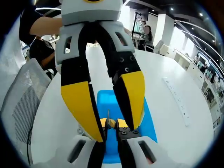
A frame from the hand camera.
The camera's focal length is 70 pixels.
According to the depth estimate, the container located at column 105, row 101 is twenty-one centimetres from the camera.
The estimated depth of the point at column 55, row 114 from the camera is seventeen centimetres.
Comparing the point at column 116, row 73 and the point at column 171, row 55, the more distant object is the point at column 171, row 55.
